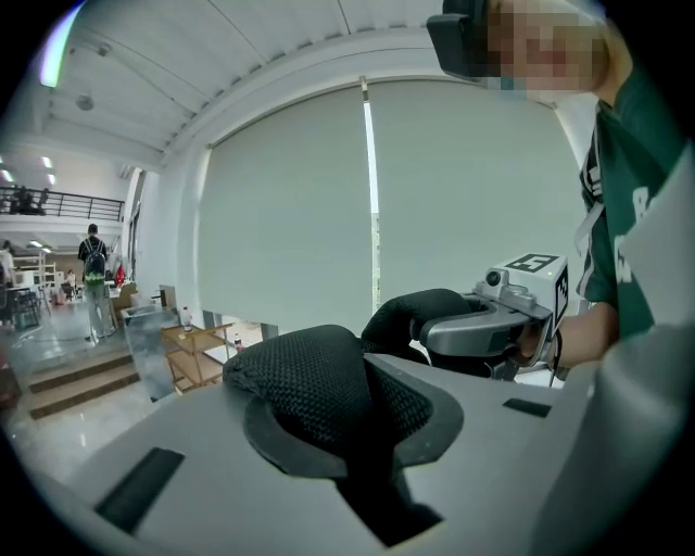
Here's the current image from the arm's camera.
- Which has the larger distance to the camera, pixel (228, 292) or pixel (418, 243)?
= pixel (228, 292)
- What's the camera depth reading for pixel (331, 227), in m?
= 0.969
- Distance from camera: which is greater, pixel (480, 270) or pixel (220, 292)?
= pixel (220, 292)
